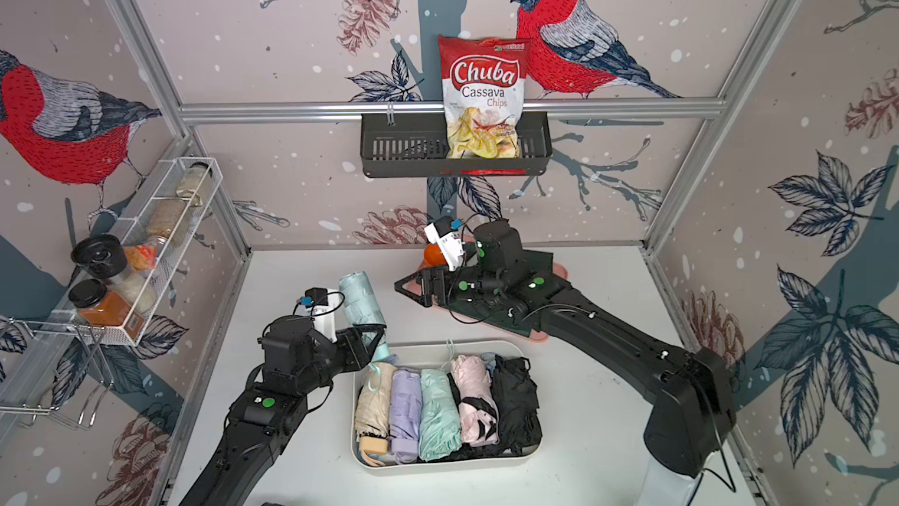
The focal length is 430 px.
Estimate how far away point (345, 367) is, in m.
0.692
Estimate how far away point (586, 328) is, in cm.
55.3
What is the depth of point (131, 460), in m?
0.820
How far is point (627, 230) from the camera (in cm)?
124.5
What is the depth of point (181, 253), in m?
0.796
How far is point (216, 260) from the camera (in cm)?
116.6
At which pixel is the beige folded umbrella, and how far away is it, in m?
(376, 392), 0.839 m
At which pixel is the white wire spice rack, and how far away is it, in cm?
(156, 235), 76.7 cm
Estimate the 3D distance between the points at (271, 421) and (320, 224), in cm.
77.5
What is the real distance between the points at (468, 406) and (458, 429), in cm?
4.5
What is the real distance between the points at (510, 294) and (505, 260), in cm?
5.1
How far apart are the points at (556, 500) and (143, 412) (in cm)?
83.4
